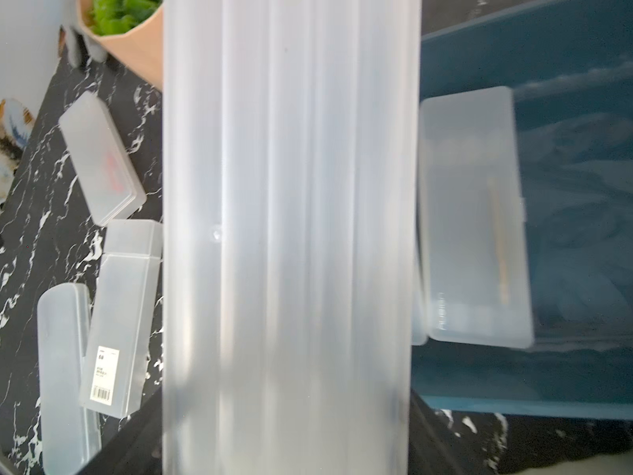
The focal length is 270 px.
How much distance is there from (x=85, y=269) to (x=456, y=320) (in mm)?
440

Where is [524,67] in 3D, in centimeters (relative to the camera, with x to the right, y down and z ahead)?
(16.3, -12.6, 23.4)

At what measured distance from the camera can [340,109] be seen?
0.245 feet

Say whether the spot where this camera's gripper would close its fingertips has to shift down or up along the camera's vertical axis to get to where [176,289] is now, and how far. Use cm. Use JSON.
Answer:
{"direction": "up", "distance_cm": 3.8}

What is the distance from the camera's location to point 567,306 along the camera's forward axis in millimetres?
230

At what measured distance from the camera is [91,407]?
0.889 ft

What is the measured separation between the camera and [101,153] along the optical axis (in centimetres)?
32.9

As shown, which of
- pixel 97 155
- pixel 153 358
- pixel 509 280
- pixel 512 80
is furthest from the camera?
pixel 97 155

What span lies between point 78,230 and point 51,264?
0.206ft

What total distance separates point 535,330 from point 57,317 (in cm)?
51.5

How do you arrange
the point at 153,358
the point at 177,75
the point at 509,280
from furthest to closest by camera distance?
the point at 153,358
the point at 509,280
the point at 177,75

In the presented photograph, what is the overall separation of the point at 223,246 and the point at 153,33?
0.841ft

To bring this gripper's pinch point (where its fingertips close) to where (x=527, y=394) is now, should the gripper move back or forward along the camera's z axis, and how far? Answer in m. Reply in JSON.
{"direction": "forward", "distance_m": 0.084}

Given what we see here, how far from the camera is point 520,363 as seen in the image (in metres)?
0.21

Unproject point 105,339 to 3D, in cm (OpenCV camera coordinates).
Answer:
(-24.8, 11.2, 28.3)

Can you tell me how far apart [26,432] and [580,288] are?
0.62 metres

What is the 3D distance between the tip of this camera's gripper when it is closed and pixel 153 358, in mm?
285

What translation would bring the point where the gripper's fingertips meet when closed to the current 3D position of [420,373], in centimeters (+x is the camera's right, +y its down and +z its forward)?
(8.4, 4.0, 10.7)

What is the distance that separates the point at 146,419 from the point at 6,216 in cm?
55.6

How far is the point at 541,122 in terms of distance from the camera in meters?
0.26

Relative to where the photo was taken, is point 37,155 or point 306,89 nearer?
point 306,89

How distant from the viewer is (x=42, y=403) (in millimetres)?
290

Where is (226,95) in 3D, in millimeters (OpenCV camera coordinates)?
(-24, -35, 68)

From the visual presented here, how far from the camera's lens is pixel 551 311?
0.760ft

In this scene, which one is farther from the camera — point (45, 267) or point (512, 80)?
point (45, 267)

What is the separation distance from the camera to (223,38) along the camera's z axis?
6.7cm

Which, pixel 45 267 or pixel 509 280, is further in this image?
pixel 45 267
